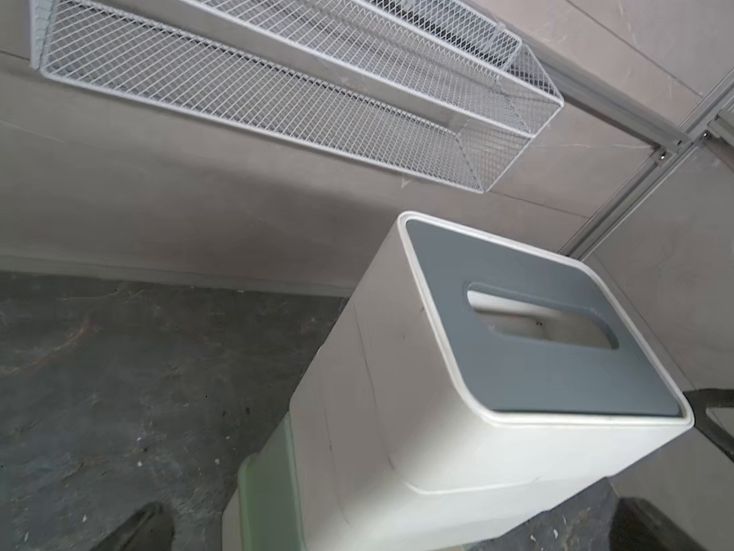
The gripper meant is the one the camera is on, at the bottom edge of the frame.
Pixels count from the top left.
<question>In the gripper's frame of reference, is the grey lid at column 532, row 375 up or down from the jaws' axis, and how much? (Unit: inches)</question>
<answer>down 1.6in</answer>
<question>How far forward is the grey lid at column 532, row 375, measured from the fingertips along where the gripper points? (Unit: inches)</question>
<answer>approximately 4.1in</answer>
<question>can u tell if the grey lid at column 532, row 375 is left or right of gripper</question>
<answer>right</answer>
